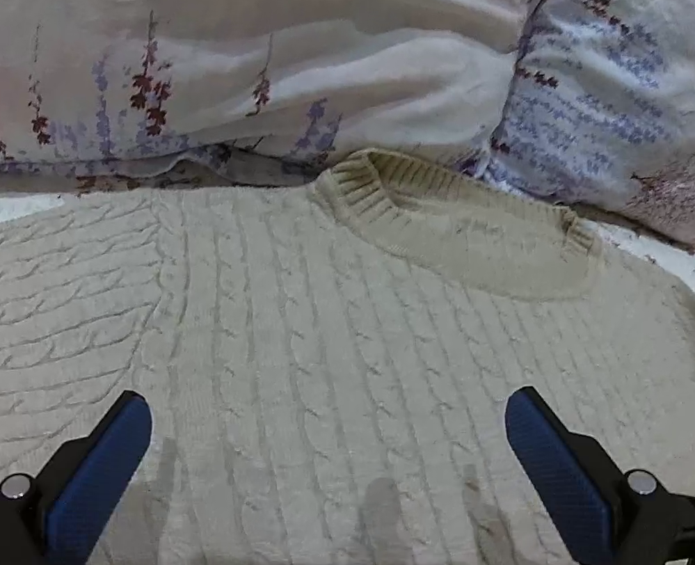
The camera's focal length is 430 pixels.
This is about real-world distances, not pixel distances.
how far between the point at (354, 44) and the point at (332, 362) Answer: Around 6.3 inches
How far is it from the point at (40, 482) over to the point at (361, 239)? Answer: Around 7.6 inches
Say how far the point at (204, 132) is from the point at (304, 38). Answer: Around 2.8 inches
